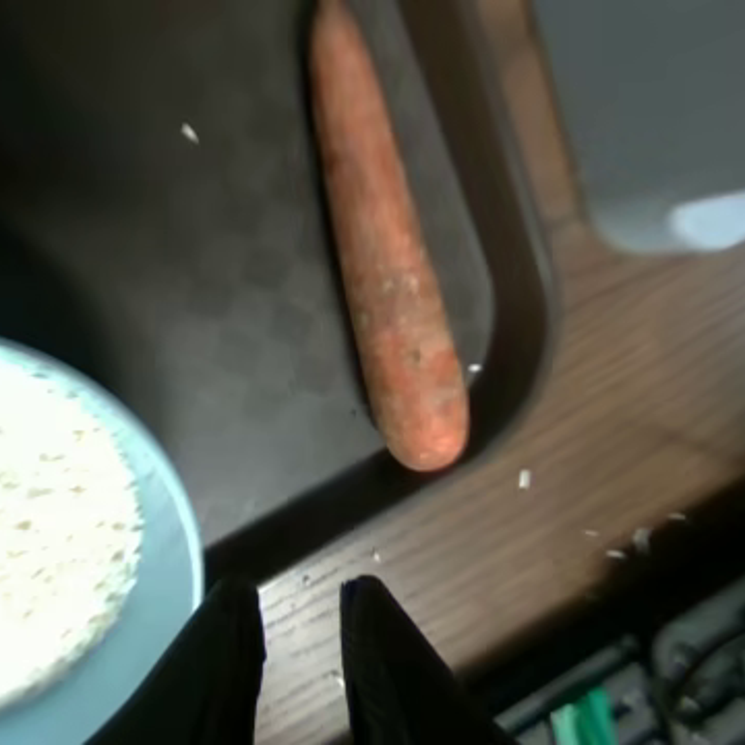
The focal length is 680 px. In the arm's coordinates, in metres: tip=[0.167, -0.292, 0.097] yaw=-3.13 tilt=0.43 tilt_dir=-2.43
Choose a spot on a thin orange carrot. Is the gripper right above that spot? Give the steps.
Thin orange carrot: at (381, 247)
Going straight down, the gripper lands at: (171, 428)
Offset right in the image: about 0.052 m
Offset up in the image: about 0.051 m
Image right, in the arm's axes = (cos(yaw), sin(yaw)) = (cos(-3.13), sin(-3.13)) = (-1.000, -0.012)
Image up, in the arm's axes = (-sin(yaw), cos(yaw)) = (0.012, -1.000)
Move = offset right * image right + offset up * image up = 0.052 * (-1.000, -0.012) + 0.051 * (0.012, -1.000) = (-0.051, -0.052) m
New position = tip + move = (0.167, -0.292) + (-0.051, -0.052) = (0.116, -0.344) m
Distance to move = sqrt((-0.051)^2 + (-0.052)^2) = 0.073 m
Lined up (within 0.02 m)? 0.073 >= 0.02, so no
